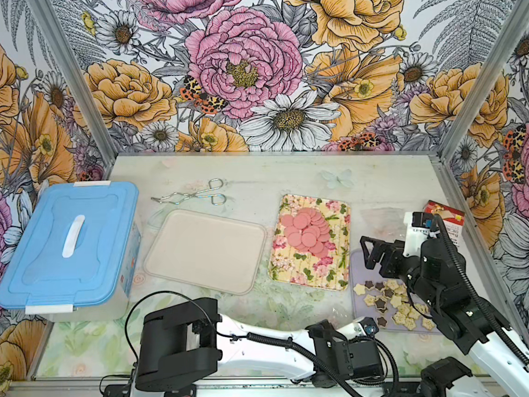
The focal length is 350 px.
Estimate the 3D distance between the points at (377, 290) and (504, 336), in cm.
41.7
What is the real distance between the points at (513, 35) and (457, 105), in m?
0.256
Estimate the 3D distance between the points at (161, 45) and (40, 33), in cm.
29.5
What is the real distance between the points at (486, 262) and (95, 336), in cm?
107.3
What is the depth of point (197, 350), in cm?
43.4
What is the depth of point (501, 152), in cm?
99.7
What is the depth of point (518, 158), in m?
0.925
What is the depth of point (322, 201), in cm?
109.6
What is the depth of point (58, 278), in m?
0.750
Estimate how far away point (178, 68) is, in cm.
103.2
